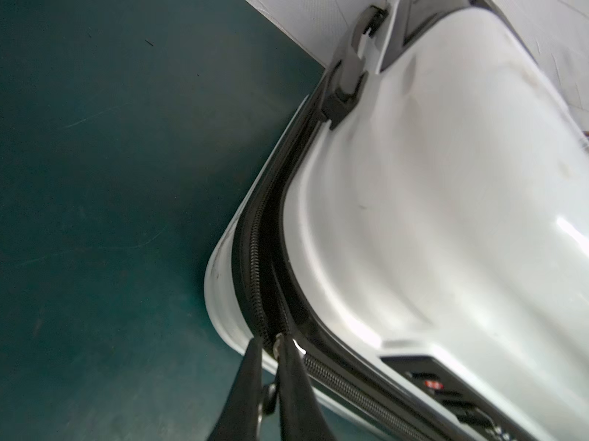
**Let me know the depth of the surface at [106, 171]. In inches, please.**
approximately 8 inches

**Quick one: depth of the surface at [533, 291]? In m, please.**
approximately 0.08 metres

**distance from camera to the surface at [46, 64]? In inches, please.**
approximately 7 inches

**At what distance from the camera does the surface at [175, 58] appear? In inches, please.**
approximately 11 inches

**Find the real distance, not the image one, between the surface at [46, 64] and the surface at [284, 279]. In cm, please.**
approximately 27 centimetres

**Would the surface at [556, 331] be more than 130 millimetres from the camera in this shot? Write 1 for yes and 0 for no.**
0

